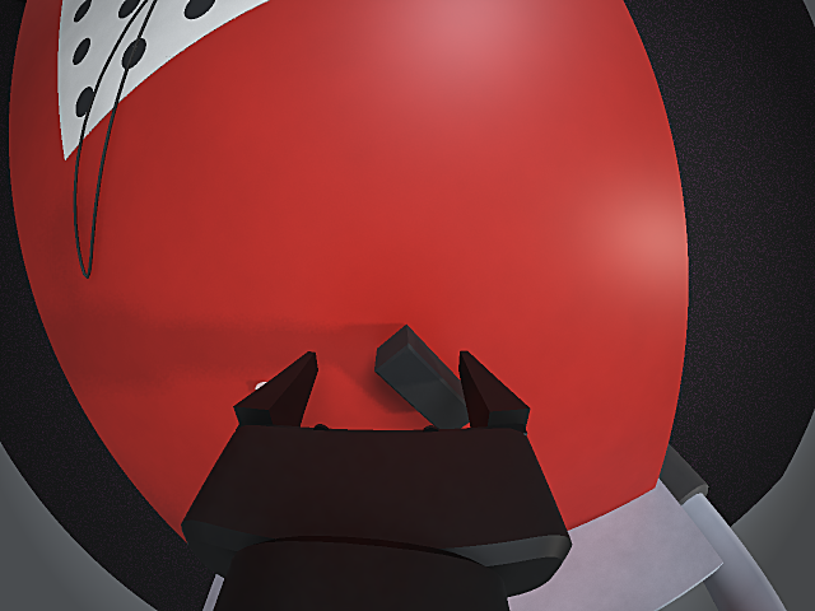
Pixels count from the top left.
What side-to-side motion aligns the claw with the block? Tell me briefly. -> Around 1.8 centimetres to the right.
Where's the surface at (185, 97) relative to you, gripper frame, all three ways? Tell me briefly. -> Roughly 12.4 centimetres to the left, 15.4 centimetres up and 2.9 centimetres forward.
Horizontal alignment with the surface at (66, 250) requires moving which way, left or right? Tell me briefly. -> The answer is left.
